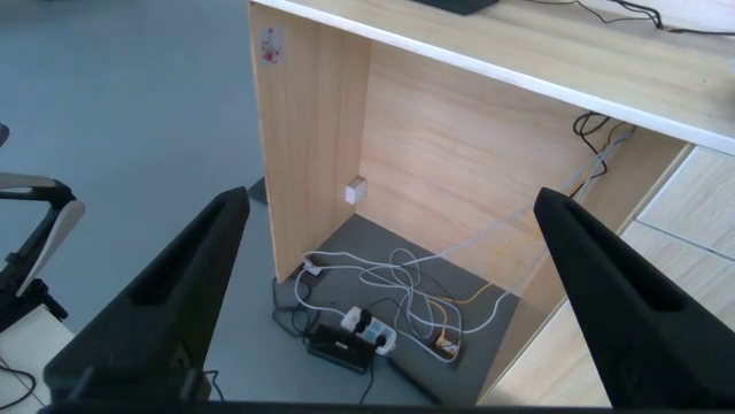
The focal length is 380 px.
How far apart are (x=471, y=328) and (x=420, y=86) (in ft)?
2.571

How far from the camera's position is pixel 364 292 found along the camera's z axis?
4.289 ft

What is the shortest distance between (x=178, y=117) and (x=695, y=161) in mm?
2013

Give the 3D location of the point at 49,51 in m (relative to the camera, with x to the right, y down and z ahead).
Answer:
(-1.909, -0.985, 2.196)

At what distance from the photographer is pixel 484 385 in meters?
1.123

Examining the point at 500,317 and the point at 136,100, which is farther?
the point at 136,100

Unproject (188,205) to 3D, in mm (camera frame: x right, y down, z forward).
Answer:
(-733, -45, 1502)

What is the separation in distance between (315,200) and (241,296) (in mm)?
406

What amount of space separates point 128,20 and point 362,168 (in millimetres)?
2324

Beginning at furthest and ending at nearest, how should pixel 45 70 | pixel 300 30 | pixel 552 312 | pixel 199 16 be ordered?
pixel 199 16, pixel 45 70, pixel 300 30, pixel 552 312

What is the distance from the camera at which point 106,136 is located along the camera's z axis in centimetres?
173.9

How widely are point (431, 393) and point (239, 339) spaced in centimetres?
60.2

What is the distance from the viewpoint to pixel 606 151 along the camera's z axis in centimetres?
90.0

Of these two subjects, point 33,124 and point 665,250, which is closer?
point 665,250

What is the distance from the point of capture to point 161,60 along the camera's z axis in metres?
2.221

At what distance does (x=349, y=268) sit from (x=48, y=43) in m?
2.448

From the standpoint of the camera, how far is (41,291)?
1.651 feet

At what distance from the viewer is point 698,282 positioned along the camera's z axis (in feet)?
1.793

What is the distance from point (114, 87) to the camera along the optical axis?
78.86 inches

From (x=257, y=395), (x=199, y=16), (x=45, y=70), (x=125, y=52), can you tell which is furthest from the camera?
(x=199, y=16)

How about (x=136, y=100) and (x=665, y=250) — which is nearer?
(x=665, y=250)

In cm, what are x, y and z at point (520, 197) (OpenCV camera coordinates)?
(45.1, -5.7, 112.3)

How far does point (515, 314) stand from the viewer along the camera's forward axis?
1209 millimetres
